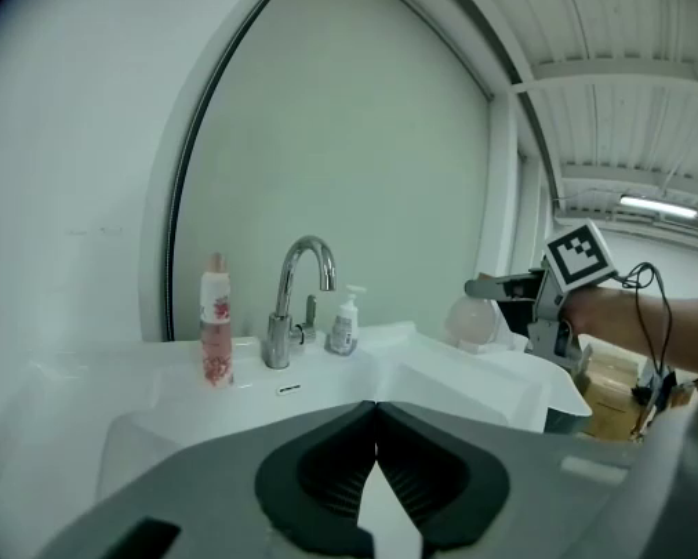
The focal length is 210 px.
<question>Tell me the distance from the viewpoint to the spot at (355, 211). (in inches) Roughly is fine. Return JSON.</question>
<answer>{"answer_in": 28}</answer>
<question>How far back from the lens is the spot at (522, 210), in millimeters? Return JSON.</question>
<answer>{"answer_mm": 1859}</answer>
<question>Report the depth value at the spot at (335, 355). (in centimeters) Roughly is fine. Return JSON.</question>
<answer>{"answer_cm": 49}</answer>
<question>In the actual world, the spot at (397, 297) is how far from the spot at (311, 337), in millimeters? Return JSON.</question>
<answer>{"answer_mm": 555}</answer>
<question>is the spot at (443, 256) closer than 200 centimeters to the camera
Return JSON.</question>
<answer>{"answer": true}</answer>
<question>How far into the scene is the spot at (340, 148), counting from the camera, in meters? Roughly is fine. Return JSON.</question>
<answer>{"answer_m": 0.64}</answer>
